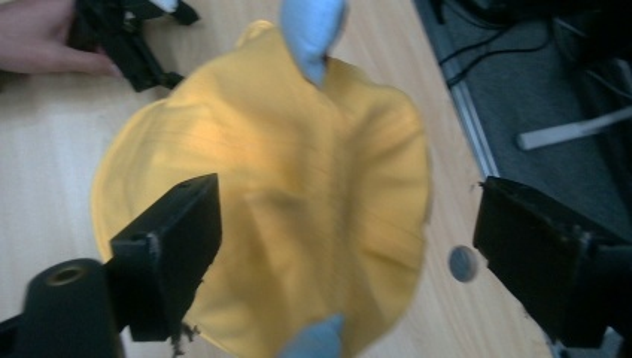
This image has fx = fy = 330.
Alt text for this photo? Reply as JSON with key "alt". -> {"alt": "Wrist camera view of a yellow cloth on a light wooden table, with black gripper parts at the edges"}
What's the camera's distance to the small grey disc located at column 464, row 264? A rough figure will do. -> 45 cm.
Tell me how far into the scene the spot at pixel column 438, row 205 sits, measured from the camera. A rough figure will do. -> 45 cm.
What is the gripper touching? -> The blue tips appear to be touching the yellow cloth.
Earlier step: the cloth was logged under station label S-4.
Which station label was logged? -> S-4
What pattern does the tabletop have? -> Light wood grain
